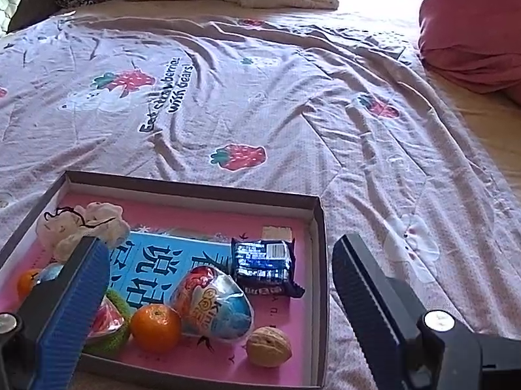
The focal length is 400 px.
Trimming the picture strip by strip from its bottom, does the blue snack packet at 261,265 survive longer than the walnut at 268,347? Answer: Yes.
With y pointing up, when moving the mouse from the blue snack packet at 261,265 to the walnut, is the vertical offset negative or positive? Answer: Negative.
